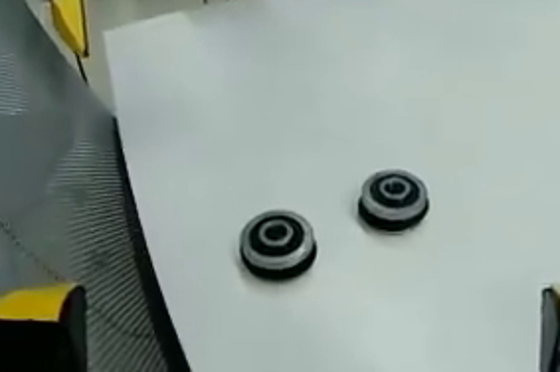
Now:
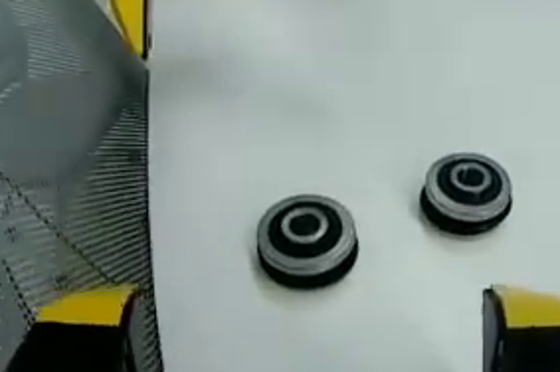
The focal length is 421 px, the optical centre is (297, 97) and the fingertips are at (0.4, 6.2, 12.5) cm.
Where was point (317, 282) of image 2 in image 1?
[289, 273]
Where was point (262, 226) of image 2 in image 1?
[244, 235]
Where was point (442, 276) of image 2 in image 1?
[381, 263]
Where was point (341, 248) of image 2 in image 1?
[304, 247]
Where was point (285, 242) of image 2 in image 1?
[263, 246]
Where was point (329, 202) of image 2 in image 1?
[292, 215]
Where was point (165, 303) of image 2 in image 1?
[175, 302]
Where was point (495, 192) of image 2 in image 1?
[415, 197]
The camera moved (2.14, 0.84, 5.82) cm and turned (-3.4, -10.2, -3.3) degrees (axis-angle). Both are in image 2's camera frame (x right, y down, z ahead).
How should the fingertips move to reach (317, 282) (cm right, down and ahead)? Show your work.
In image 1: (289, 273)
Lens distortion: noticeable, but triangulation still works here
Corrected for the turn = (289, 273) rotated by (3.4, 10.2, 3.3) degrees = (354, 247)
Parallax in x = 354 - 317 = 37 px
Pixels from centre = 354 - 297 = 57 px
Depth = (focal length * move right - pixels from centre * move ahead) / parallax = (421 * 2.14 - 57 * 5.82) / 37 = (900.94 - 331.74) / 37 = 569.2 / 37 = 15.4 cm
Right of the camera ~ 0.8 cm
Down from the camera ~ 7.2 cm
From the fingertips = (right, down, depth) - fingertips = (0.8, 7.2, 15.4) - (0.4, 6.2, 12.5) = (0.4, 1.0, 2.9) cm
Between the fingers? no
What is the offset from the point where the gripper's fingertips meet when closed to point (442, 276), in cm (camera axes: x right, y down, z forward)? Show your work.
In image 1: (381, 263)
Lens distortion: too large to triangulate
Depth ~ 16.1 cm
Right of the camera ~ 6.2 cm
Down from the camera ~ 7.6 cm
From the fingertips = (right, down, depth) - fingertips = (6.2, 7.6, 16.1) - (0.4, 6.2, 12.5) = (5.8, 1.4, 3.6) cm
Between the fingers? no
